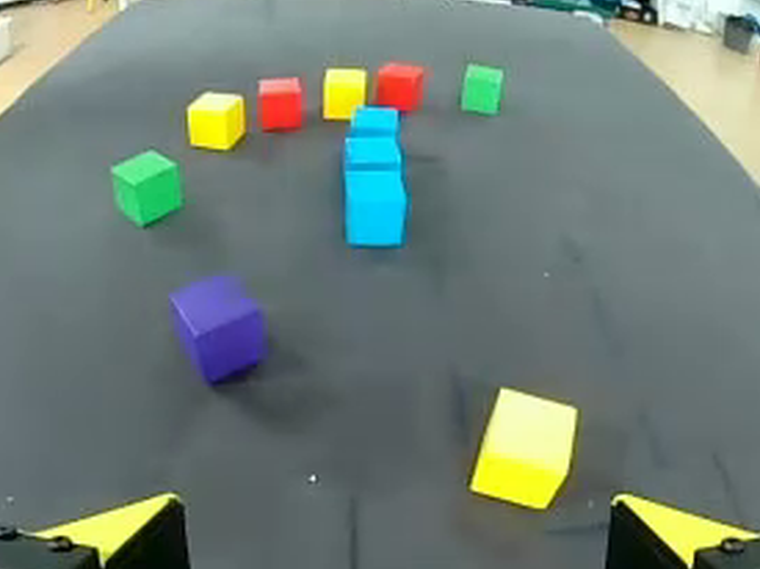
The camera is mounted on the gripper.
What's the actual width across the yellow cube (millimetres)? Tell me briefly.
32 mm, roughly.

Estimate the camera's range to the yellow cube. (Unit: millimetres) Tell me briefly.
195 mm.

